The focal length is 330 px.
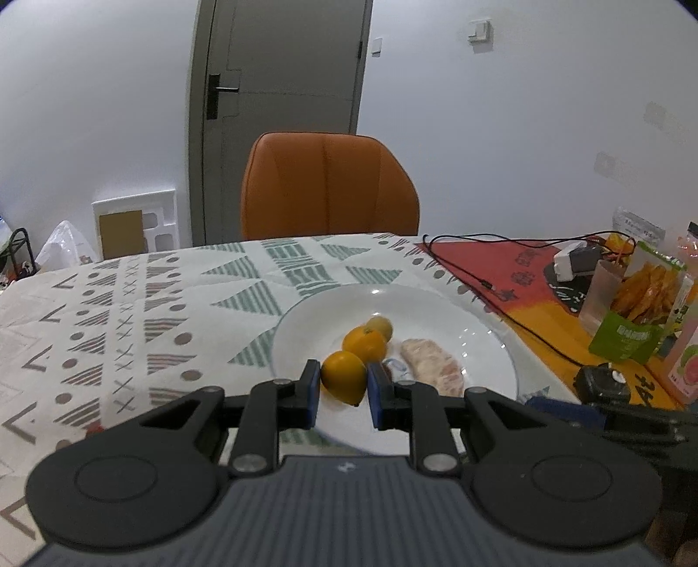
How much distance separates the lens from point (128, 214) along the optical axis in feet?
4.272

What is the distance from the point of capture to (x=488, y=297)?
438 millimetres

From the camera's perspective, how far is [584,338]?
0.374 m

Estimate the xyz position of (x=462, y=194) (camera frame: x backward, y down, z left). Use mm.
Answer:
(-1060, -341, -412)

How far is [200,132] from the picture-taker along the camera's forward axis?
4.323 feet

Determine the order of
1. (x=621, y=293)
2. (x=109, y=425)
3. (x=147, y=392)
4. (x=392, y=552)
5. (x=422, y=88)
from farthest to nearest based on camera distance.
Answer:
(x=422, y=88), (x=621, y=293), (x=147, y=392), (x=109, y=425), (x=392, y=552)

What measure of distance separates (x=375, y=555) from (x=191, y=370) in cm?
25.8

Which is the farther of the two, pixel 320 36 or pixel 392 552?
pixel 320 36

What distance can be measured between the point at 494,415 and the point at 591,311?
0.440 meters

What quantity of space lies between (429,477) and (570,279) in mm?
618

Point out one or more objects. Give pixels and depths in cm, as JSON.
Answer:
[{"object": "white plate", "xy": [435, 313], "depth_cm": 32.6}, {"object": "small yellow-green fruit", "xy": [379, 326], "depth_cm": 29.5}, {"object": "peeled citrus segment", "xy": [429, 366], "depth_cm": 27.0}, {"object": "orange chair", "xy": [328, 187], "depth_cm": 78.8}]

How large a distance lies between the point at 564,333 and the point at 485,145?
0.772 metres

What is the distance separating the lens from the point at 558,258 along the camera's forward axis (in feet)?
1.693

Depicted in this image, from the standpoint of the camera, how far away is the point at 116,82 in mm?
983

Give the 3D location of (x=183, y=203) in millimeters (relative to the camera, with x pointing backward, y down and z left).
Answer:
(-1452, -446, 818)

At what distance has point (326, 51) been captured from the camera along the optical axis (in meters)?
1.340

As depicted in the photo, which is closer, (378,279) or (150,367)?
(150,367)

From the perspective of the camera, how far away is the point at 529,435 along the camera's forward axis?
0.062 metres
